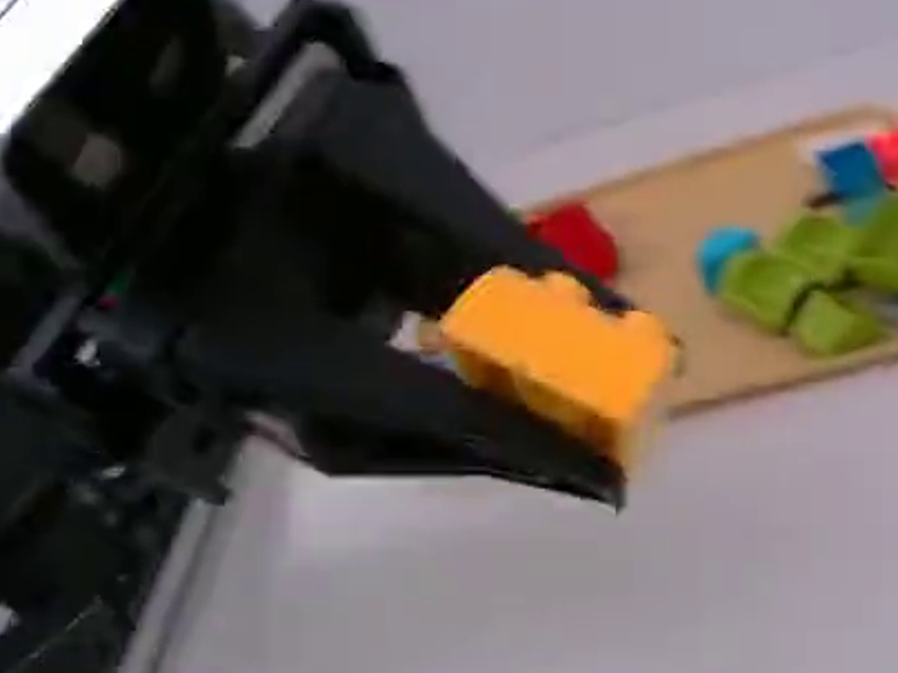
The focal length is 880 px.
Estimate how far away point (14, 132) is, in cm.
10.1
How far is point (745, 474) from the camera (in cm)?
45.8
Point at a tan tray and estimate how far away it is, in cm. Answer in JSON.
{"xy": [756, 183], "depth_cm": 65.3}
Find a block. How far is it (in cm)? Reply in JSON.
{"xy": [727, 243], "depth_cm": 55.7}
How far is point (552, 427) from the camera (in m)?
0.151
